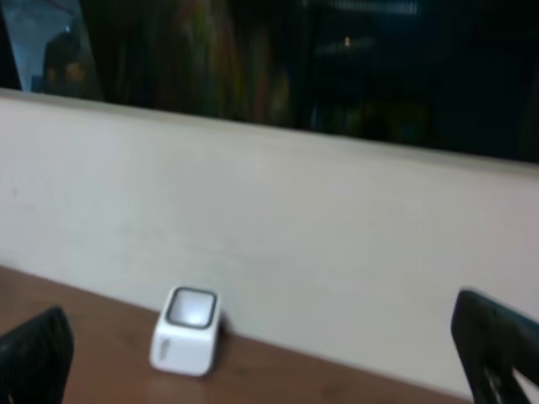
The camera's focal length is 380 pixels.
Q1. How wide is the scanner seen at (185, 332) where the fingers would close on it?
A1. approximately 3.5in

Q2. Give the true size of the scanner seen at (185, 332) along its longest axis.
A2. approximately 5.0in

